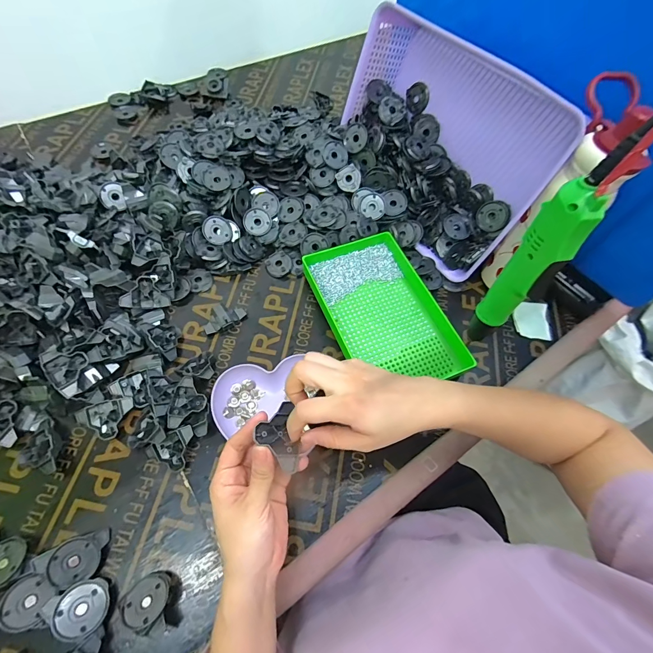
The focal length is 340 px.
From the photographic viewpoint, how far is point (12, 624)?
30.7 cm

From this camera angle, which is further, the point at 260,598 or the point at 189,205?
the point at 189,205

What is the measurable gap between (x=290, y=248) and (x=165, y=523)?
15.78 inches

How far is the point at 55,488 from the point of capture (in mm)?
381

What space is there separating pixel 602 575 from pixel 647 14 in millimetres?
425

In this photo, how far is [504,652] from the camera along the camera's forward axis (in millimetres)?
208

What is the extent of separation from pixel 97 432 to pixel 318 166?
1.593 ft

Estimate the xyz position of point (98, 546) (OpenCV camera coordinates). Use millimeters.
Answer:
(-233, 225, 353)

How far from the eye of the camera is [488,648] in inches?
8.38

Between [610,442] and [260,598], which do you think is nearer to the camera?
[260,598]

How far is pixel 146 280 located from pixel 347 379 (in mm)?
336

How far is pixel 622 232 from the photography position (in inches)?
43.65

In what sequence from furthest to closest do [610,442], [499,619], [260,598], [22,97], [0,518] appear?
[22,97]
[0,518]
[610,442]
[260,598]
[499,619]

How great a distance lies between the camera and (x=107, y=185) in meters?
0.525

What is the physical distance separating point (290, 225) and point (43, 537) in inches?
19.00

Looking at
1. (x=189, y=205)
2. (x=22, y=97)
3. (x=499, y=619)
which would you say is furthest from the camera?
(x=22, y=97)

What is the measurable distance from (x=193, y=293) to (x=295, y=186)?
0.239m

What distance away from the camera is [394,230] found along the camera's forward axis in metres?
0.542

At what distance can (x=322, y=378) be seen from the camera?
0.293 m

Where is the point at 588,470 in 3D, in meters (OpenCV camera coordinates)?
(0.251, 0.138, 0.331)

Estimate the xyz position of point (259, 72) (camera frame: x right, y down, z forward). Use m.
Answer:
(-0.152, -0.577, 0.784)

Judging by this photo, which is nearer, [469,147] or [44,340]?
[44,340]

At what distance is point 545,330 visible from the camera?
1.678 ft
